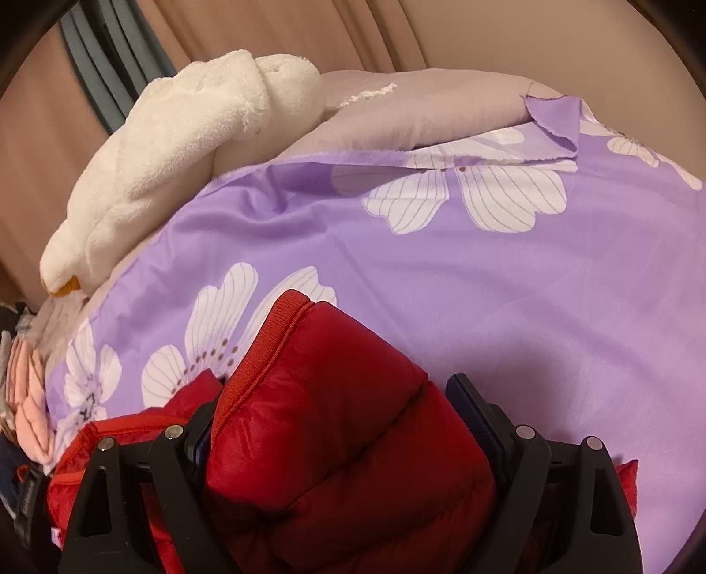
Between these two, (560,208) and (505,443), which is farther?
(560,208)

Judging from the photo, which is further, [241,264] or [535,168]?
[241,264]

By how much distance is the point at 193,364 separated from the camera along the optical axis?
0.199m

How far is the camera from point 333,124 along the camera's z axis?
0.242 meters

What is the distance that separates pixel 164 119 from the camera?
0.209 meters

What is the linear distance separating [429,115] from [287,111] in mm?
157

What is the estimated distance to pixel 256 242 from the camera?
0.762ft

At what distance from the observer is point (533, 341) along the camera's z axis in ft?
0.355

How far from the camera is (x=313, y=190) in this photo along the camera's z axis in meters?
0.224

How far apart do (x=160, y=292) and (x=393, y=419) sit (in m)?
0.270

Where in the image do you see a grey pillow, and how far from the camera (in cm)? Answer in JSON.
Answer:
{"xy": [419, 110], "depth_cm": 22.3}

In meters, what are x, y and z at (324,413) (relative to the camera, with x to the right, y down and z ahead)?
(-0.008, 0.031, 0.073)

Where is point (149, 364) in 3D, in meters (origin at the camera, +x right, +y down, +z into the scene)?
(-0.211, 0.062, 0.220)

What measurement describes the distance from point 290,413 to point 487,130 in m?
0.317

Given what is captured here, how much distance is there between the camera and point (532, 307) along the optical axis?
11.8 cm

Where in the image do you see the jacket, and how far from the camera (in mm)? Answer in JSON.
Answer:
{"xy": [335, 441], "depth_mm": 71}

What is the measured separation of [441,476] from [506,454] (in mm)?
22

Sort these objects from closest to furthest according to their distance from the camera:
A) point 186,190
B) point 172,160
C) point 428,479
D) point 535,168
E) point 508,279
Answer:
point 428,479 → point 508,279 → point 535,168 → point 172,160 → point 186,190

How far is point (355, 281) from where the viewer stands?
17.8 centimetres
